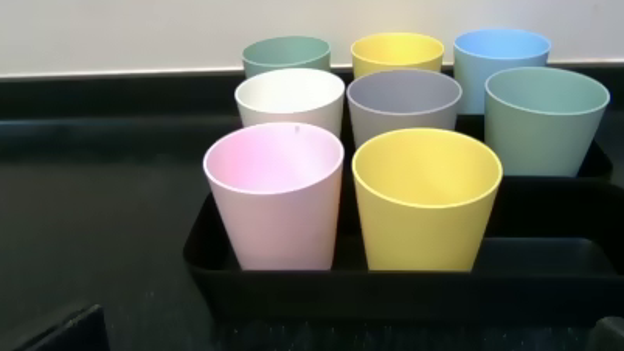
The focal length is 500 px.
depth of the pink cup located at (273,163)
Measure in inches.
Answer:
Roughly 12.1 in from the viewpoint.
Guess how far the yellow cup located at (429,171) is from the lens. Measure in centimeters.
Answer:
The depth is 29.7 cm.
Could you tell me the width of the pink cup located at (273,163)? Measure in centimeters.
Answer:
The pink cup located at (273,163): about 6.5 cm.
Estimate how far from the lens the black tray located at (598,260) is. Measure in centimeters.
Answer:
It's roughly 31.6 cm from the lens.
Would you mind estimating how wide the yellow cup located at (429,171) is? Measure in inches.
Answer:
I'd put it at 2.6 in.
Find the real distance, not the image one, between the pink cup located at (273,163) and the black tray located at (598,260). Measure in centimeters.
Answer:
Somewhere around 21.3 cm.
